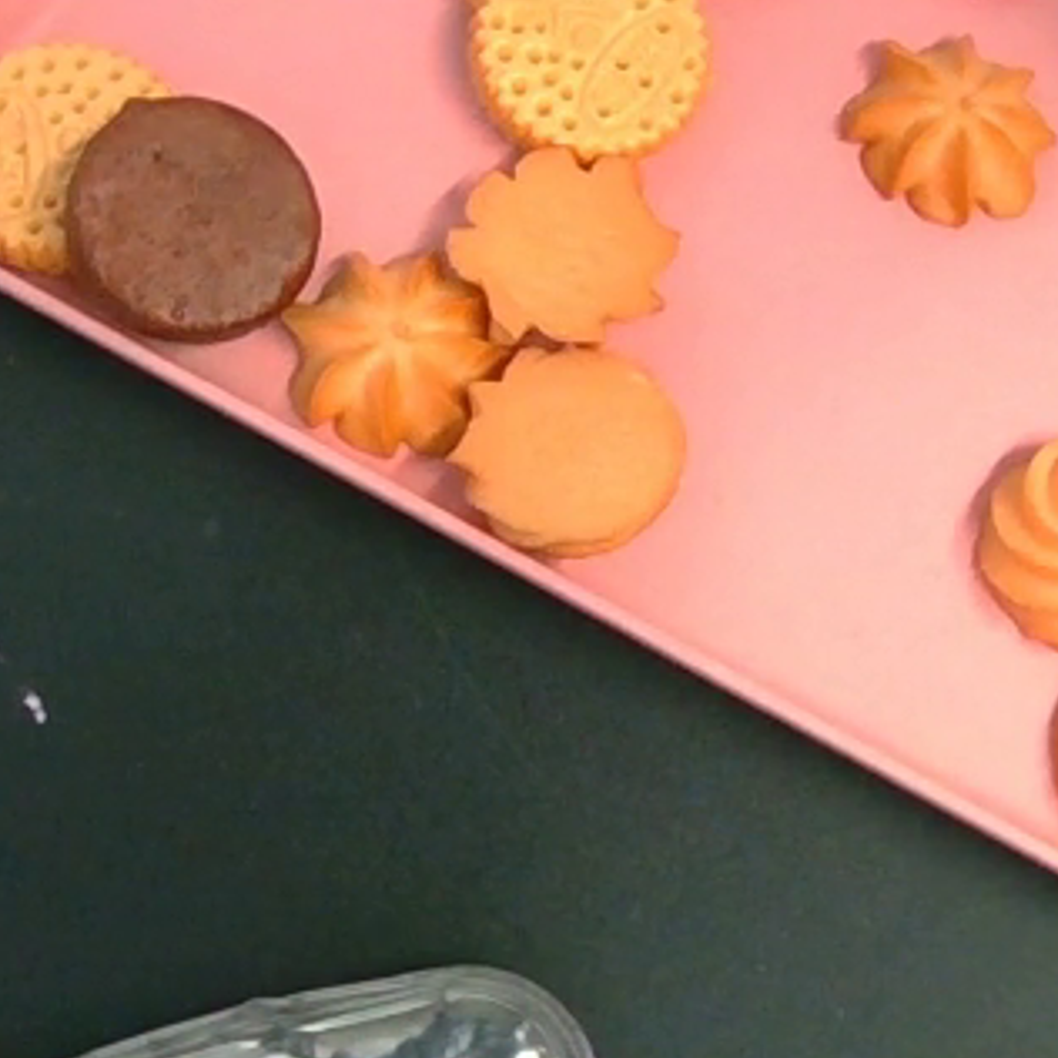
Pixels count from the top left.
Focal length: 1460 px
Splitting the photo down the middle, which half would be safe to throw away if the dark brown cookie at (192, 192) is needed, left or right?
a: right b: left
a

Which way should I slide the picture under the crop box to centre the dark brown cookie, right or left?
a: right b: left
a

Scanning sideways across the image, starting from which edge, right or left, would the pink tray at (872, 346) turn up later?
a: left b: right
a

